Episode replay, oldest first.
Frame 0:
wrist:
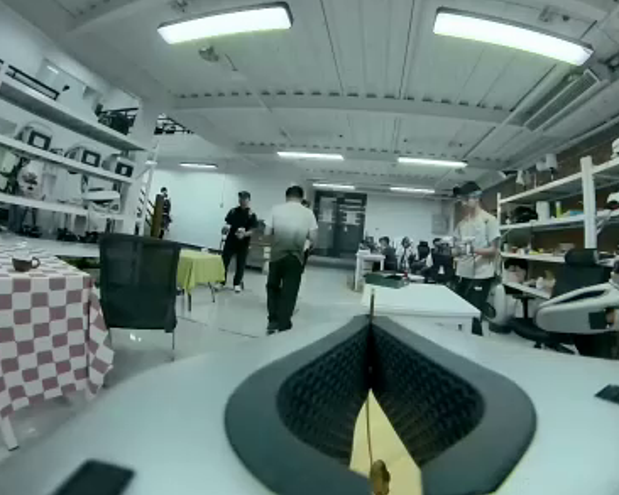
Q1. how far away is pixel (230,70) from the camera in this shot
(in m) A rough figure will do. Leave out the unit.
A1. 2.4

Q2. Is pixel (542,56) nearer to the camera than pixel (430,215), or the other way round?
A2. pixel (542,56)

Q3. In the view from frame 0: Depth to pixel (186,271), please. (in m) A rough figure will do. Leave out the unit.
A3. 3.3

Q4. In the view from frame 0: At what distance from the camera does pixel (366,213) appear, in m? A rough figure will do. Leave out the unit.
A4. 5.4

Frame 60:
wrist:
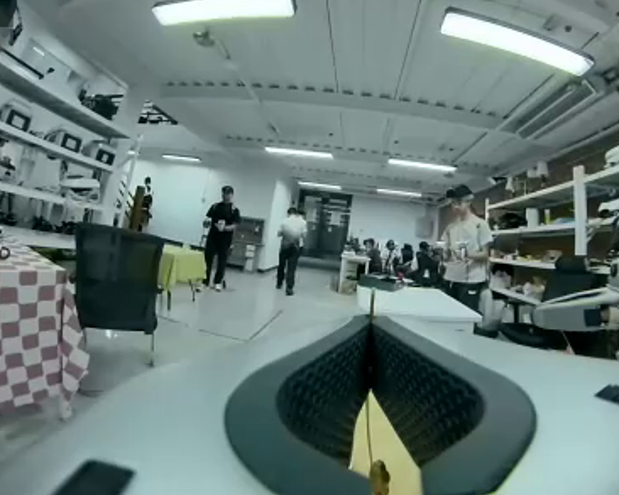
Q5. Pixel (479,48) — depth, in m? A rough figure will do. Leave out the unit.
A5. 1.6

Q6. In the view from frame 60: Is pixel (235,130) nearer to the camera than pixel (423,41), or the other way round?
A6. pixel (423,41)

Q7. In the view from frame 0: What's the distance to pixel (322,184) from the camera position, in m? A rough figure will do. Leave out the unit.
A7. 5.4

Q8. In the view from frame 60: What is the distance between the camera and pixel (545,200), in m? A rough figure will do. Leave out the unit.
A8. 2.5

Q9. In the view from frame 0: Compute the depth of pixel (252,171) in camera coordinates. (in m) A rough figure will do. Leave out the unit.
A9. 5.7

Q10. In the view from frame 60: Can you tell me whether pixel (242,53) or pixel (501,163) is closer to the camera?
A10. pixel (242,53)

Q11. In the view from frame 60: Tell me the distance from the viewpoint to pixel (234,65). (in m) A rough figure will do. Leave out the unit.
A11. 2.3

